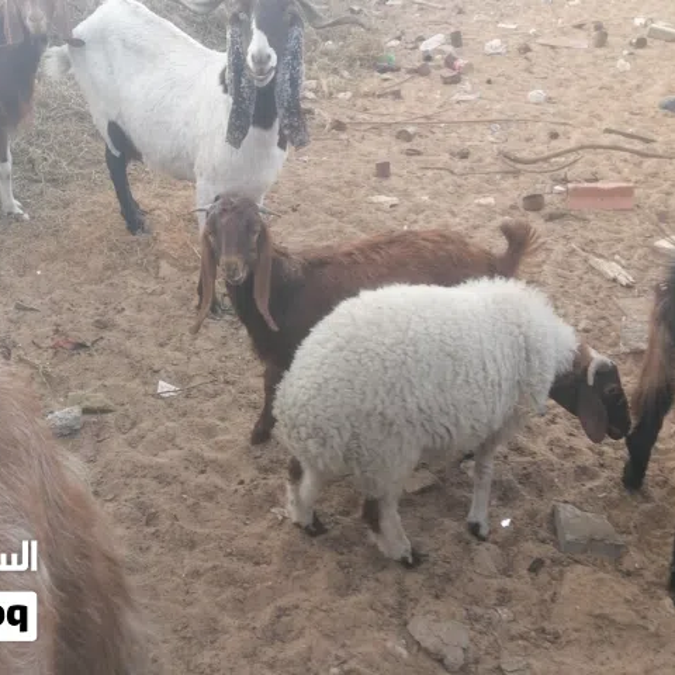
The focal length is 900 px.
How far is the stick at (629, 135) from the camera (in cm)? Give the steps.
Opposite edges: (603, 128), (655, 142)
Physical span ≈ 24.9 cm
Span in the image = sqrt((655 - 603)^2 + (142 - 128)^2) = 54 px
Depth = focal length * physical span / span in the image = 900 * 24.9 / 54 = 415.0 cm
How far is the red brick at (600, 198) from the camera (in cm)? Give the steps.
Opposite edges: (565, 195), (634, 195)
Physical span ≈ 26.6 cm
Span in the image = 634 - 565 = 69 px
Depth = focal length * physical span / span in the image = 900 * 26.6 / 69 = 347.0 cm
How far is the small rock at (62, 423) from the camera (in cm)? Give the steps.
Opposite edges: (46, 420), (83, 420)
Physical span ≈ 9.6 cm
Span in the image = 83 - 46 = 37 px
Depth = focal length * physical span / span in the image = 900 * 9.6 / 37 = 233.5 cm
